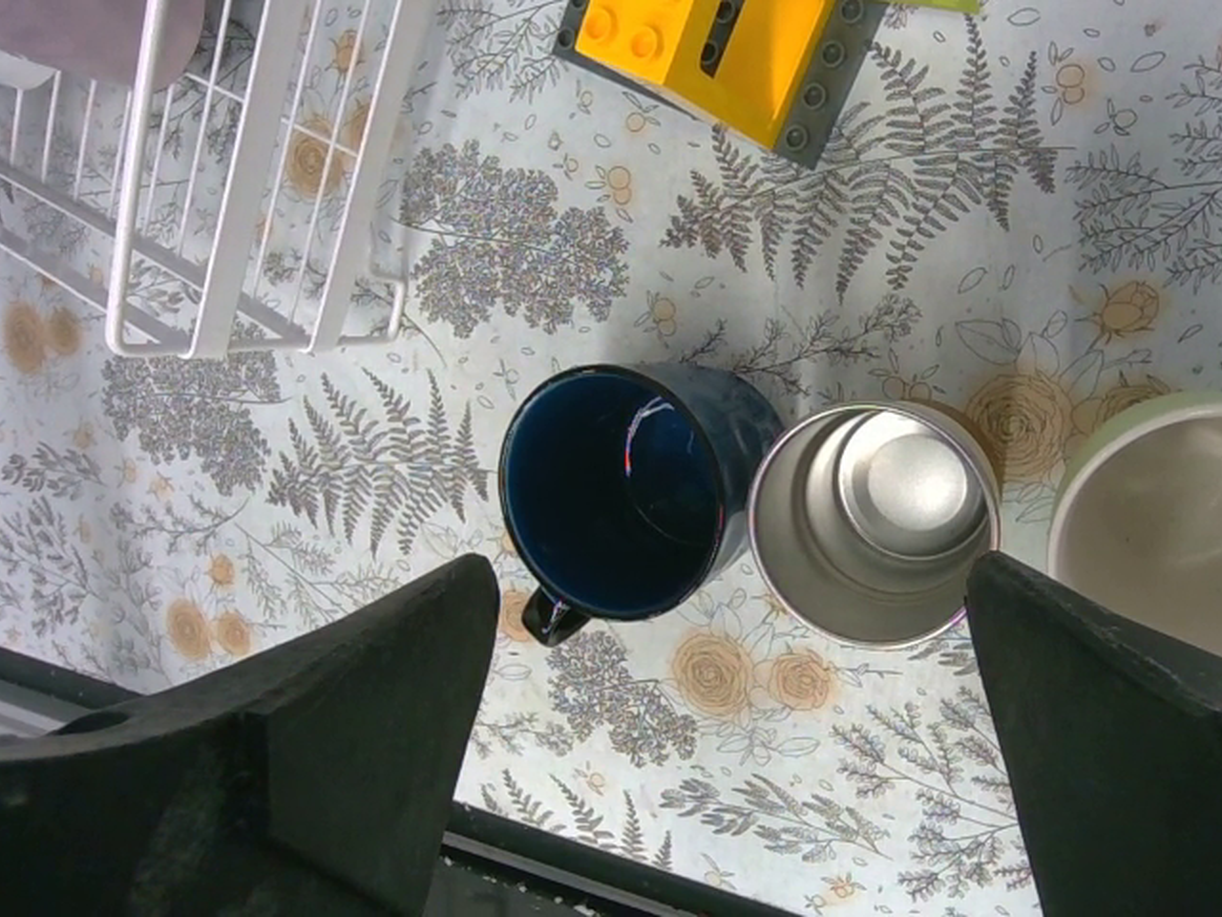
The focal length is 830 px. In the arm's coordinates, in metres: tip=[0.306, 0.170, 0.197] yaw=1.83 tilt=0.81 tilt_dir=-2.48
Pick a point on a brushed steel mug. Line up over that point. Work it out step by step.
Brushed steel mug: pixel (877, 478)
Where the gripper would land: (923, 450)
Offset right in the picture ≈ -0.019 m
Offset up in the picture ≈ -0.013 m
Picture right, in the arm's axes = (cos(yaw), sin(yaw)) = (cos(1.83), sin(1.83)) = (-0.256, 0.967)
Picture up, in the arm's axes = (-sin(yaw), cos(yaw)) = (-0.967, -0.256)
Move = offset right × picture right + offset up × picture up = -0.019 × (-0.256, 0.967) + (-0.013) × (-0.967, -0.256) = (0.017, -0.015) m
Goal = tip + move = (0.306, 0.170) + (0.017, -0.015) = (0.323, 0.155) m
Length of the move = √(0.017² + (-0.015)²) = 0.023 m
Lined up already (within 0.02 m)? 0.023 ≥ 0.02, so no
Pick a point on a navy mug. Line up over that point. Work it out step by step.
Navy mug: pixel (640, 440)
Where the gripper would land: (923, 450)
Offset right in the picture ≈ -0.121 m
Offset up in the picture ≈ 0.001 m
Picture right, in the arm's axes = (cos(yaw), sin(yaw)) = (cos(1.83), sin(1.83)) = (-0.256, 0.967)
Picture up, in the arm's axes = (-sin(yaw), cos(yaw)) = (-0.967, -0.256)
Move = offset right × picture right + offset up × picture up = -0.121 × (-0.256, 0.967) + 0.001 × (-0.967, -0.256) = (0.030, -0.117) m
Goal = tip + move = (0.306, 0.170) + (0.030, -0.117) = (0.336, 0.053) m
Length of the move = √(0.030² + (-0.117)²) = 0.121 m
Lined up already (within 0.02 m)? 0.121 ≥ 0.02, so no
